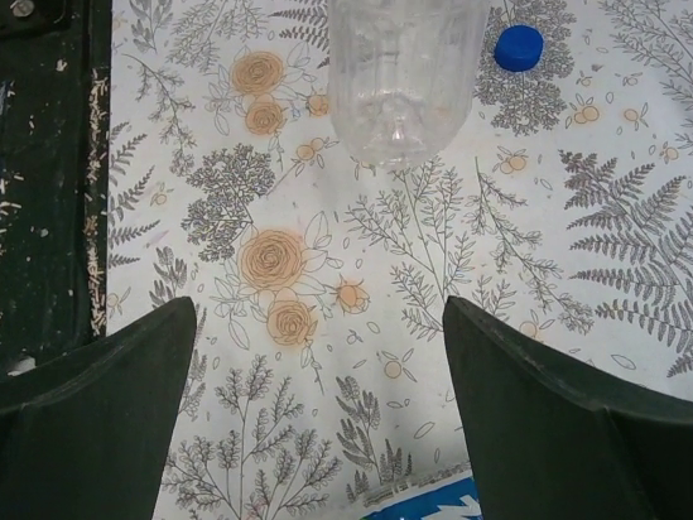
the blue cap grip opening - 1in.
